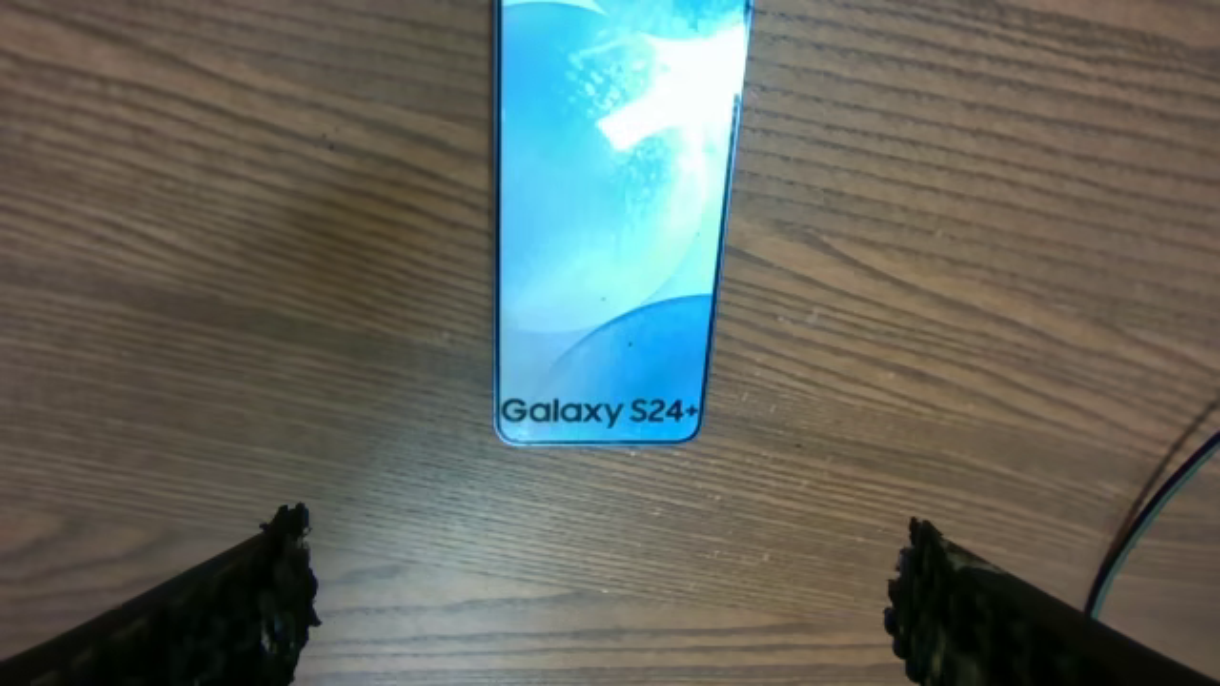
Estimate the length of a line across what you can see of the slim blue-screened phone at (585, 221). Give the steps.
Physical size ≈ 7.3 cm
Opposite edges: (498, 221), (725, 221)
Size in pixels = 725 - 498 = 227 px
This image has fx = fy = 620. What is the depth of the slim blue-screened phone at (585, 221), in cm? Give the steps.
Distance from the camera = focal length · physical size / size in pixels = 620 · 7.3 / 227 = 19.9 cm
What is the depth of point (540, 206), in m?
0.20
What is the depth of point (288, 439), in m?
0.22
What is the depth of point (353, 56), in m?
0.18
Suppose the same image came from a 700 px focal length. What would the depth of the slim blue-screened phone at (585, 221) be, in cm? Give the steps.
Distance from the camera = focal length · physical size / size in pixels = 700 · 7.3 / 227 = 22.5 cm
